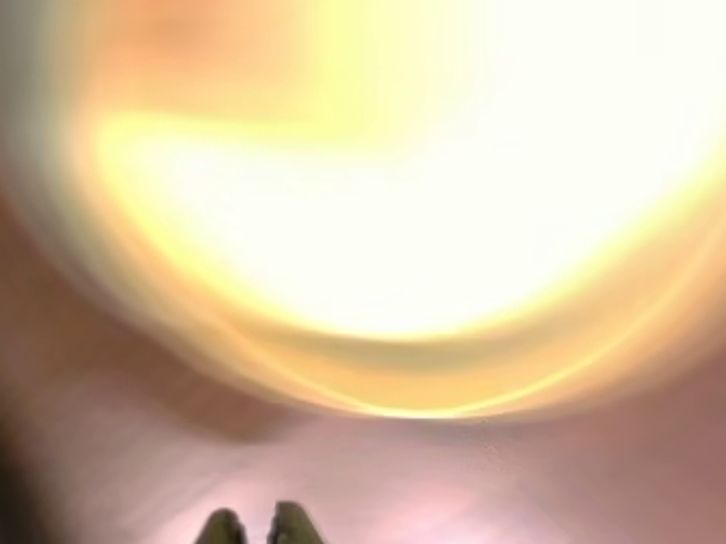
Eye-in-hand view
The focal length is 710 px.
How far off is pixel (564,332) from whoever took this picture?
Answer:
Its depth is about 9.2 in.
I need the actual distance from pixel (551,462) to pixel (96,139), not the on-screen one.
Answer:
Looks like 7.0 in.
Estimate the camera's range to the yellow plate at (441,135).
Answer:
About 8.8 in from the camera.
